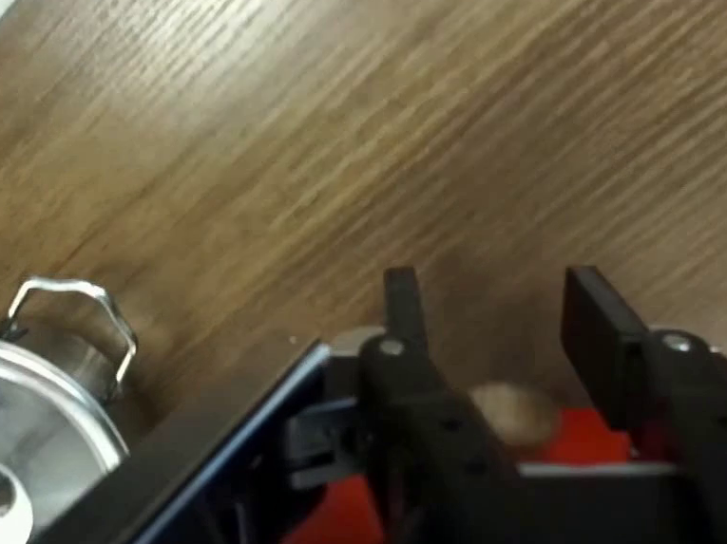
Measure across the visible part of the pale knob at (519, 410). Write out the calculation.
Actual size ~ 2.5 cm
Endpoints: (497, 382), (547, 444)
Apparent size = sqrt((547 - 497)**2 + (444 - 382)**2) = 80 px
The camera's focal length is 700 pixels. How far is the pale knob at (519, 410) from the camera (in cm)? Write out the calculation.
Distance = focal length * actual size / apparent size = 700 * 2.5 / 80 = 21.9 cm
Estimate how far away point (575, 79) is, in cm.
19.0
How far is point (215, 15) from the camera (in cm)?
19.6
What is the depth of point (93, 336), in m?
0.220
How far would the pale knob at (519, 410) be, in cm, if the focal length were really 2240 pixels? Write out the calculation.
Distance = focal length * actual size / apparent size = 2240 * 2.5 / 80 = 70.0 cm
